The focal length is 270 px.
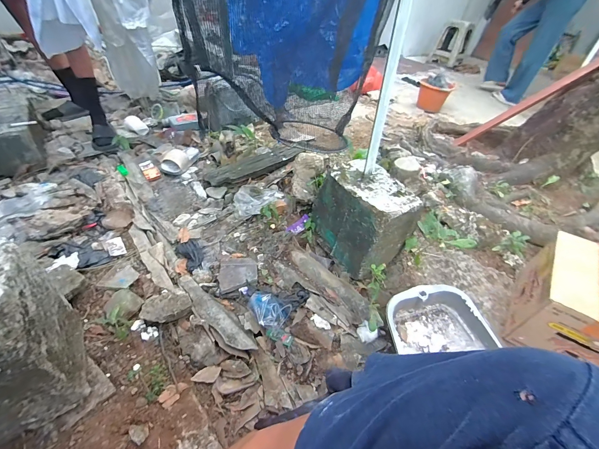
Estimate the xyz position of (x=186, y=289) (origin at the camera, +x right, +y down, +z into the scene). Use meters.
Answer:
(-0.351, 0.202, 0.852)

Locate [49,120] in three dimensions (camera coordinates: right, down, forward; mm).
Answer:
(-1274, -530, 1398)

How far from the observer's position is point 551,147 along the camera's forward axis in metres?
1.250

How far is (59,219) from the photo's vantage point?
33.57 inches

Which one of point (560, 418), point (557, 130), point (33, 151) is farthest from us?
point (557, 130)

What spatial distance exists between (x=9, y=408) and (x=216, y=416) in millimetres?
378

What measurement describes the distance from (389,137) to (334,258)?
3.652ft

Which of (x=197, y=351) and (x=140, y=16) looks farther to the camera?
(x=140, y=16)

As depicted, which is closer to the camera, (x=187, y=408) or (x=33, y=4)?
(x=187, y=408)

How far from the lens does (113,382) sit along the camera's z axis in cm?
63.3

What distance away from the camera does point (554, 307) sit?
2.186 feet

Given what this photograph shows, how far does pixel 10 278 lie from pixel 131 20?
109.9cm

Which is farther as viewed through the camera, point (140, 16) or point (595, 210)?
point (595, 210)

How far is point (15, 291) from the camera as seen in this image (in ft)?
1.423

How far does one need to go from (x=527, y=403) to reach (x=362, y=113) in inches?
91.50

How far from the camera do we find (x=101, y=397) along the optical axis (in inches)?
22.76

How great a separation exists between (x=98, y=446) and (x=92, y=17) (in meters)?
1.409

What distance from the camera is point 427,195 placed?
1.162 m

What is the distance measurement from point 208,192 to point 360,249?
0.702 m

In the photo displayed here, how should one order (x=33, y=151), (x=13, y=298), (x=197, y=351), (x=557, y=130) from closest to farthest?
(x=13, y=298)
(x=197, y=351)
(x=33, y=151)
(x=557, y=130)

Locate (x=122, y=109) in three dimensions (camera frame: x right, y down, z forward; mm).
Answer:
(-1074, -697, 1664)

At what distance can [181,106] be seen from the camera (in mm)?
1727

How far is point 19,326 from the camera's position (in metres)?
0.419
